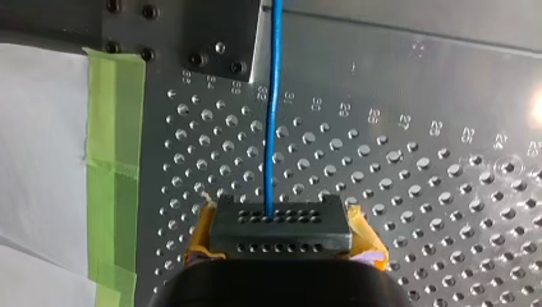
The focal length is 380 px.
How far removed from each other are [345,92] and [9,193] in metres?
0.332

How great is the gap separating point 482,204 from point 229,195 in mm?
181

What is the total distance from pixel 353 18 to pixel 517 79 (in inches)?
4.18

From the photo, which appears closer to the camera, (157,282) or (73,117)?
(73,117)

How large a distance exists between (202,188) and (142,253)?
9.1cm

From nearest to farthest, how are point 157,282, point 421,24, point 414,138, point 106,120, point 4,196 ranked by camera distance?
point 421,24 < point 414,138 < point 106,120 < point 157,282 < point 4,196

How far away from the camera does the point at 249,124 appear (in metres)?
0.287

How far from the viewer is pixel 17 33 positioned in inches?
12.66

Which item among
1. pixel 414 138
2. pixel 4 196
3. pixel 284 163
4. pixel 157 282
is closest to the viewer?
pixel 414 138

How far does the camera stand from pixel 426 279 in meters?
0.285

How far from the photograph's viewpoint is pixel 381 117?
0.261 m

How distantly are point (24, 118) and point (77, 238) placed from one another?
0.387 feet

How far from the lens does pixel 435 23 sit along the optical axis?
237 mm

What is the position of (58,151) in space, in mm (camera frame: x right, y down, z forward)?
(-189, -11, 340)

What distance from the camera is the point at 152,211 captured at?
33.2cm

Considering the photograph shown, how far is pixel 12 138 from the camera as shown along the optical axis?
351 mm

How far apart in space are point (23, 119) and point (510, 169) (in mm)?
387

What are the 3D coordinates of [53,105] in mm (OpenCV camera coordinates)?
(-187, -50, 328)

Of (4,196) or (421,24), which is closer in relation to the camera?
(421,24)

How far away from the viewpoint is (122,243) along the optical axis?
351 millimetres

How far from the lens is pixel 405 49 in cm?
24.5

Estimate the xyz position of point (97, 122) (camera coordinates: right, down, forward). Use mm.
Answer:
(-145, -35, 320)

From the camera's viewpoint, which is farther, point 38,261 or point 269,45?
point 38,261
